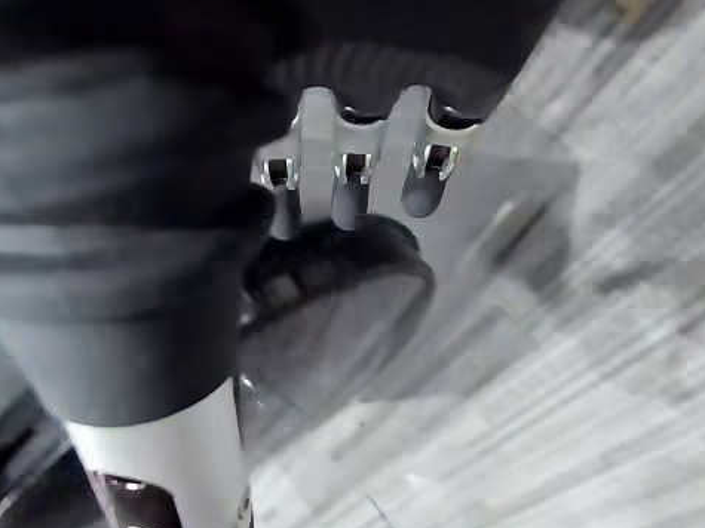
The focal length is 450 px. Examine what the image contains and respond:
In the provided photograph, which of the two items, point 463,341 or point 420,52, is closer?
point 420,52

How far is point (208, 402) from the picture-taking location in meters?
0.065

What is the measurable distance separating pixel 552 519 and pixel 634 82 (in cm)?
62.5

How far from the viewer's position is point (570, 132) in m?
0.582

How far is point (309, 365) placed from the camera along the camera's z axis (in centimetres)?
33.6

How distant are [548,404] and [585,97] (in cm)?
41.7

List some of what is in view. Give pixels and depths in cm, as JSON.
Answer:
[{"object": "door", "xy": [327, 313], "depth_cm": 29.4}]

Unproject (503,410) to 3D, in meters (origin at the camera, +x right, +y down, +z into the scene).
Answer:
(0.241, 0.233, 0.702)

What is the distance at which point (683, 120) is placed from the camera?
1.685ft

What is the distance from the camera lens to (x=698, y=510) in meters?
0.551

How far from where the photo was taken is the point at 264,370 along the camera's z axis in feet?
0.996

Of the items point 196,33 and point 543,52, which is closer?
point 196,33

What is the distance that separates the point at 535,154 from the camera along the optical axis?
61.0cm

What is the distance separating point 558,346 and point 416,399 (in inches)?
11.32

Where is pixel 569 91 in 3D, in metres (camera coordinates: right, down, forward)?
(0.265, -0.211, 0.576)

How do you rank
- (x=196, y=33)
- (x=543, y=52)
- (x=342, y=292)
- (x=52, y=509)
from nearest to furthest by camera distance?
(x=196, y=33)
(x=52, y=509)
(x=342, y=292)
(x=543, y=52)

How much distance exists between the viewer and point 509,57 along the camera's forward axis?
84 millimetres

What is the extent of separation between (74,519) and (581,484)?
0.672 metres
